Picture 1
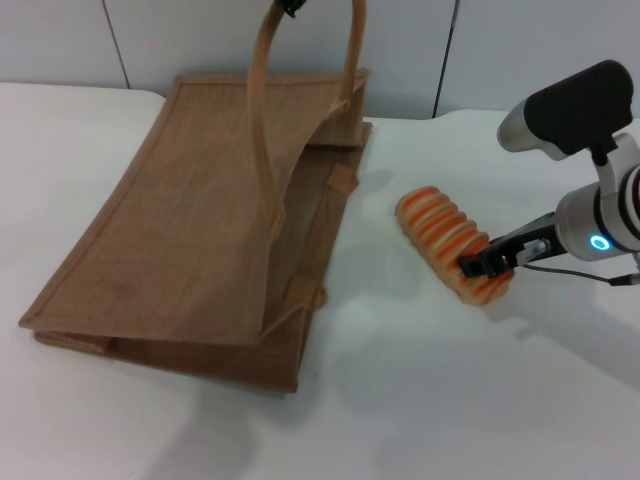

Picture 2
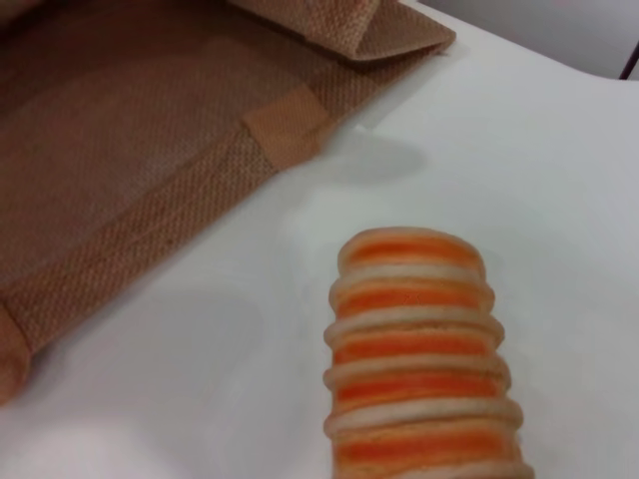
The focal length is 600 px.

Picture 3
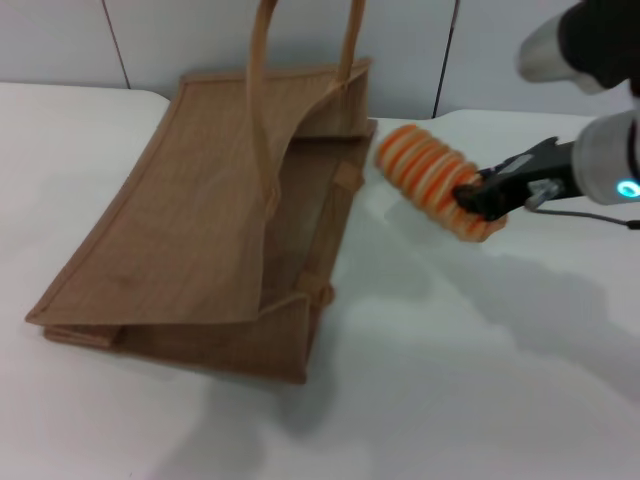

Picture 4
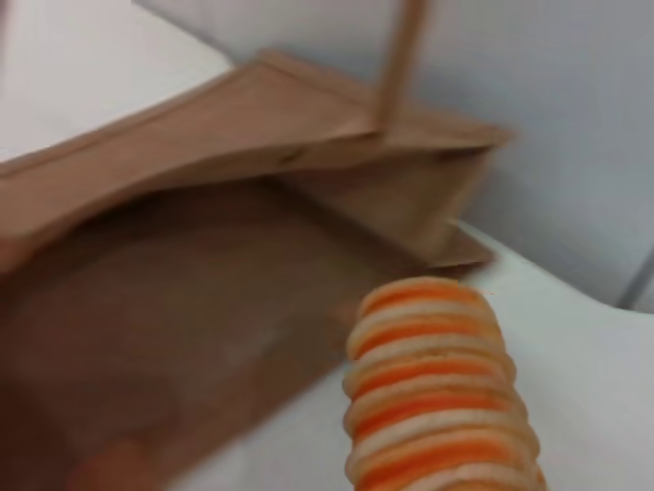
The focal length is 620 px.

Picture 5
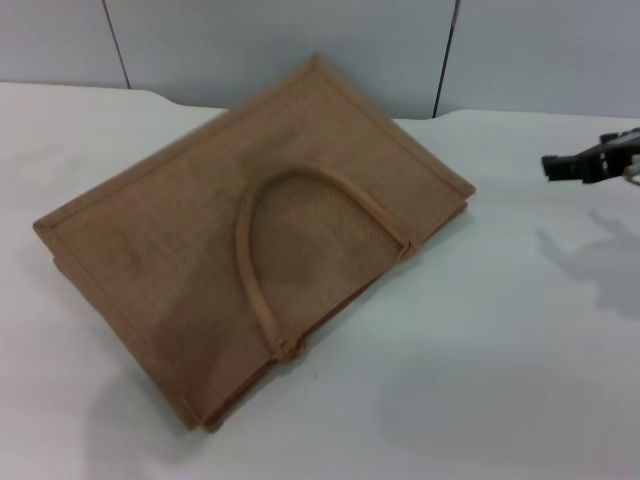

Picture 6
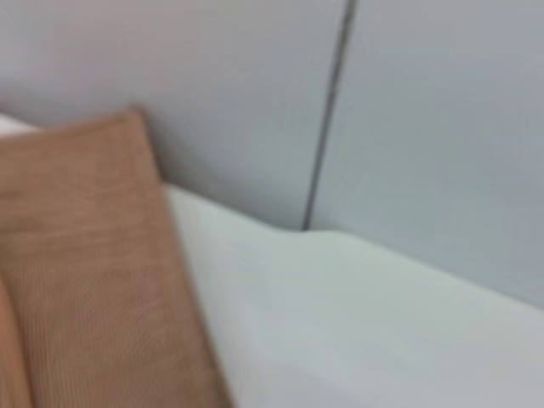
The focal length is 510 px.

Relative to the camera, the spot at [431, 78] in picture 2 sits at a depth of 11.6 inches.
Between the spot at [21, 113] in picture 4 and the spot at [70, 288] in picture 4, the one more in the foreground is the spot at [70, 288] in picture 4.
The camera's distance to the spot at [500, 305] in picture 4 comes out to 14.7 inches.
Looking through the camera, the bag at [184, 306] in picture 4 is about 13.8 inches away.
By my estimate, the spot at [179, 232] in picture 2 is 9.7 inches from the camera.
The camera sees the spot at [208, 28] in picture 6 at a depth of 14.2 inches.
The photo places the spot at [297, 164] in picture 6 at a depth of 16.2 inches.
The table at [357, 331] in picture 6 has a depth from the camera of 15.5 inches.
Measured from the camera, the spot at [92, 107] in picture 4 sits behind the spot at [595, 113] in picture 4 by 5.1 inches.
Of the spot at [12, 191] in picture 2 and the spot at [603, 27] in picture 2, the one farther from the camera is the spot at [603, 27] in picture 2.
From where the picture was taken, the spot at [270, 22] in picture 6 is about 13.2 inches away.
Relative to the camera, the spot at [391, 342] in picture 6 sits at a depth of 15.3 inches.
